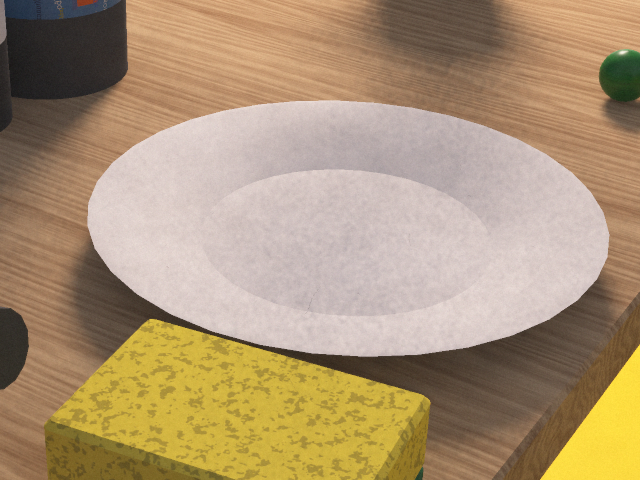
Input: Estimate depth: the plate @ <348, 228>.
[1] 106.3 centimetres
[2] 27.7 centimetres
[3] 54.3 centimetres
[4] 14.1 centimetres
Output: [3] 54.3 centimetres
Input: Between the ball @ <621, 75> and the plate @ <348, 228>, how far is it?
[1] 19.0 centimetres
[2] 9.4 centimetres
Output: [1] 19.0 centimetres
Input: in the picture how much farther away the surface at <264, 84> is than the surface at <169, 332>
[1] 24.7 centimetres
[2] 36.7 centimetres
Output: [1] 24.7 centimetres
